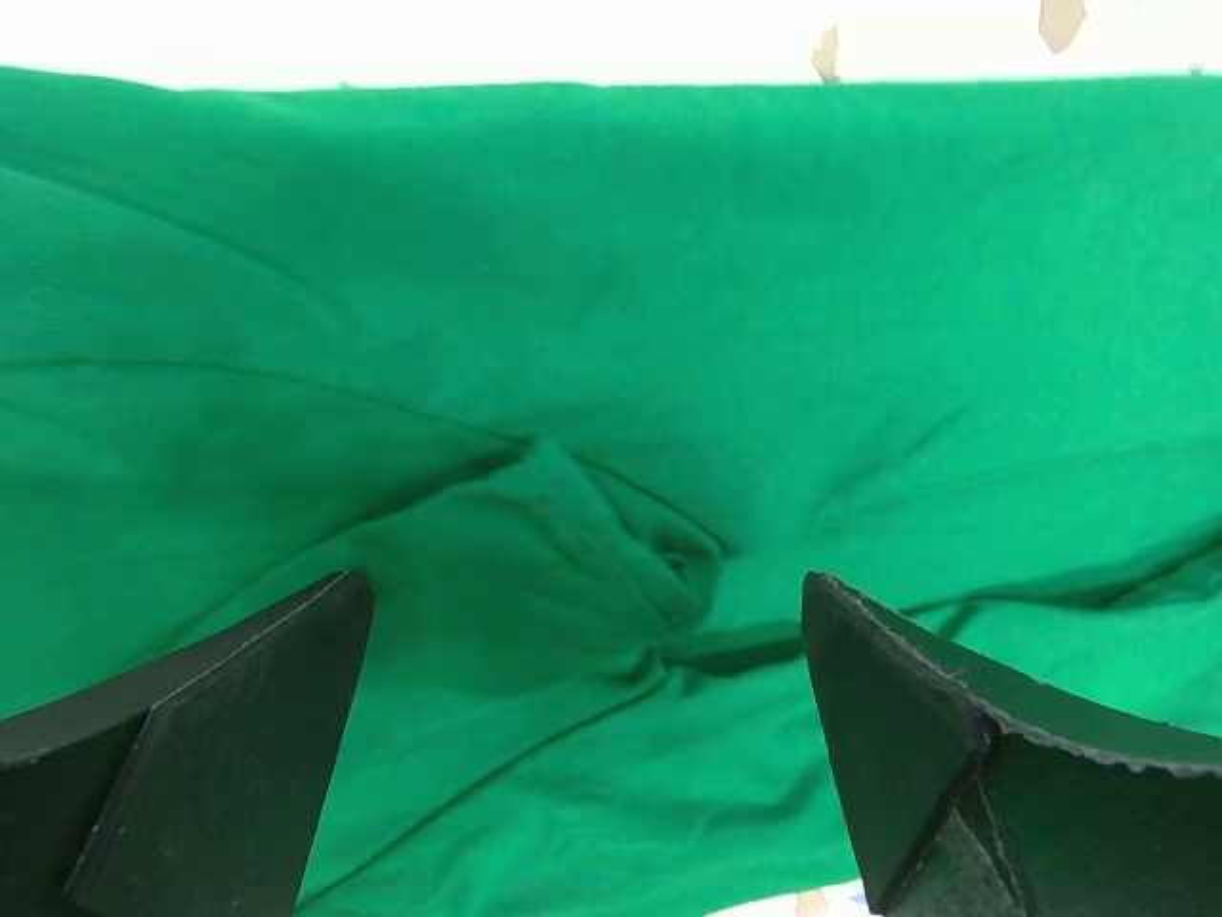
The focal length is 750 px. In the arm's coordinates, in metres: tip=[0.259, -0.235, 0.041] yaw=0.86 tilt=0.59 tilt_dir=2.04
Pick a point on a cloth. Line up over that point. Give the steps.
Cloth: at (575, 362)
Where the gripper would land: (560, 544)
Offset right in the image ~ 0.004 m
Offset up in the image ~ 0.041 m
Image right, in the arm's axes = (cos(yaw), sin(yaw)) = (cos(0.86), sin(0.86)) = (0.652, 0.758)
Image up, in the arm's axes = (-sin(yaw), cos(yaw)) = (-0.758, 0.652)
Move = offset right * image right + offset up * image up = 0.004 * (0.652, 0.758) + 0.041 * (-0.758, 0.652) = (-0.028, 0.030) m
Goal = tip + move = (0.259, -0.235) + (-0.028, 0.030) = (0.231, -0.205) m
Length of the move = sqrt((-0.028)**2 + 0.030**2) = 0.041 m
Lined up already (within 0.02 m)? 0.041 >= 0.02, so no
